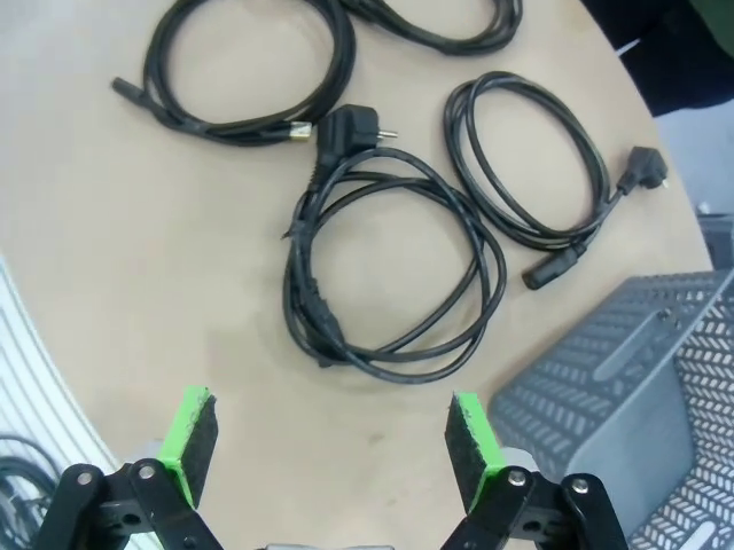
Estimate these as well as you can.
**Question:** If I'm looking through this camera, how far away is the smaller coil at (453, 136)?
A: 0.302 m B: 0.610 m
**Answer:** A: 0.302 m

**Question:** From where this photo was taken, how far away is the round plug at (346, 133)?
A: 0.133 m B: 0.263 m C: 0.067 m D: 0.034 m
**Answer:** B: 0.263 m

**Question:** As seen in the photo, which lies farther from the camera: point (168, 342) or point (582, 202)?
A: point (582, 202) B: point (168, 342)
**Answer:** A: point (582, 202)

